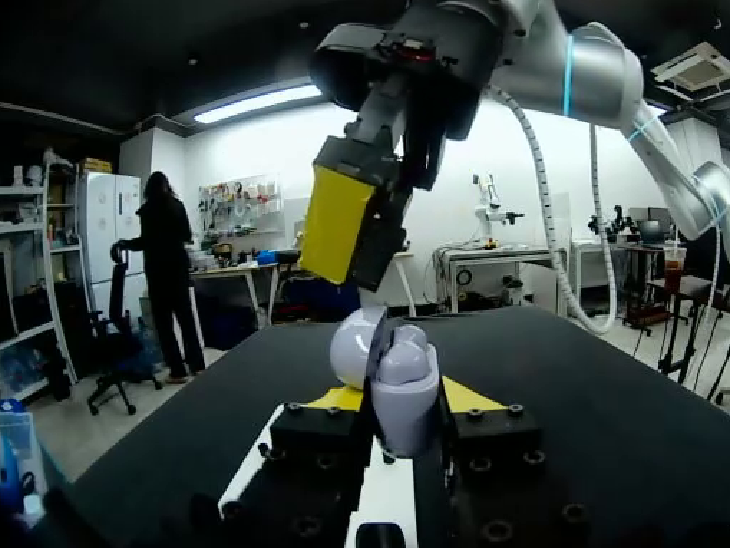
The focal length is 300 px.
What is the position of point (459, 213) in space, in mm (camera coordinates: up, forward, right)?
(620, 2918, 950)

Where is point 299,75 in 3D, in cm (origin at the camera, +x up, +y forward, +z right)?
(201.3, 258.3, -75.5)

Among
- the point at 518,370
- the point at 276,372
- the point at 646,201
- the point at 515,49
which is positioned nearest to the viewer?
the point at 515,49

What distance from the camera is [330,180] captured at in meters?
0.098

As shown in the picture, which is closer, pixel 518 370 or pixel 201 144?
pixel 518 370

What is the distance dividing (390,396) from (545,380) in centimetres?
34.9

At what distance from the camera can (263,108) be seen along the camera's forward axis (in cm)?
306.6

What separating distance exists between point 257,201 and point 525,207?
290.0 centimetres

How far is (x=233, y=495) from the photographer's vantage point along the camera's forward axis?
18.6cm

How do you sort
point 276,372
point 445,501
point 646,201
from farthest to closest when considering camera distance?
point 646,201
point 276,372
point 445,501

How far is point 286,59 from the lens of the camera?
256.7 centimetres

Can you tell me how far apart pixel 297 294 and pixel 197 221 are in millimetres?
1763

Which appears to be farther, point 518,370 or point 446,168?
point 446,168

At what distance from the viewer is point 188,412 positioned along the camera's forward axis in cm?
33.1

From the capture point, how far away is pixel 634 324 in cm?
187.5

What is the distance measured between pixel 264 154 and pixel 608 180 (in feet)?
13.330

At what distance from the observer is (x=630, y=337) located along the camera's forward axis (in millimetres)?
1723

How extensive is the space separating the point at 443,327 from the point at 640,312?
8.598 feet

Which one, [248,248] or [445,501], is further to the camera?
[248,248]

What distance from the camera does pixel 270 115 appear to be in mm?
3122

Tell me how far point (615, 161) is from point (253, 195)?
4.348 metres

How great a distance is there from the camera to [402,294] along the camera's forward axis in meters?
3.081

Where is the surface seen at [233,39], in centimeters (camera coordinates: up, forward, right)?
(246.7, 230.6, -155.1)
